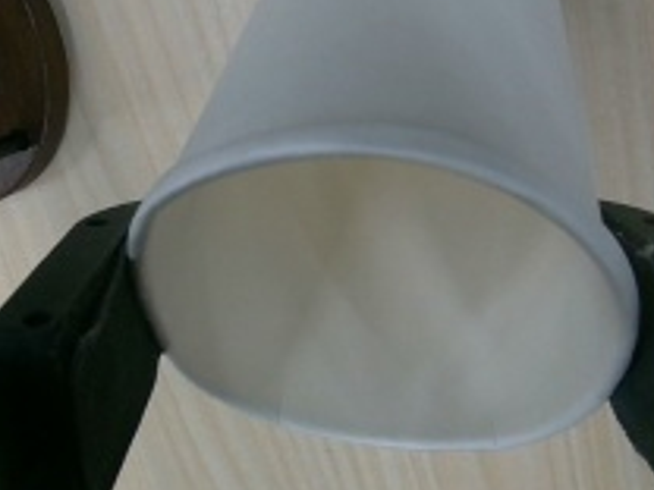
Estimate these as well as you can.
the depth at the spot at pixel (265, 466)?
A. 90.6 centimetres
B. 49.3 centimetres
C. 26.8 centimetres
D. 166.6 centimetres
C.
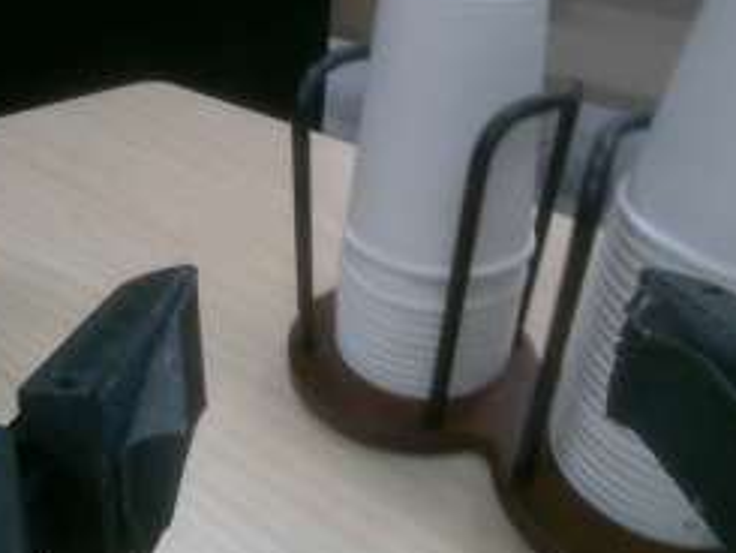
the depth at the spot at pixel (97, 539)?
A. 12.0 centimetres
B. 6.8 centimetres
B.
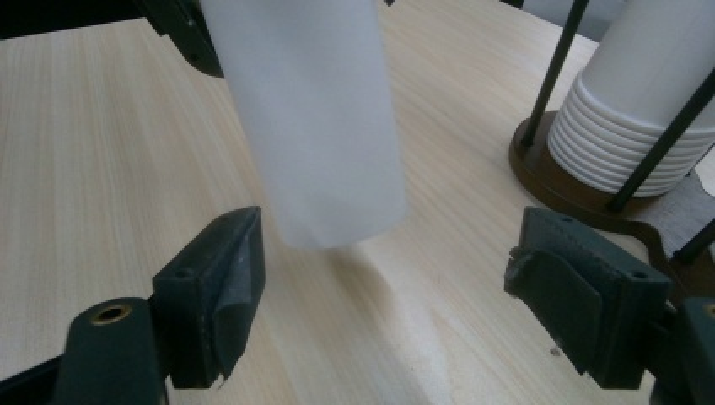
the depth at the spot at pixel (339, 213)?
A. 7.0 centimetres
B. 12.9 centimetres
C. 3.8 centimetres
B.
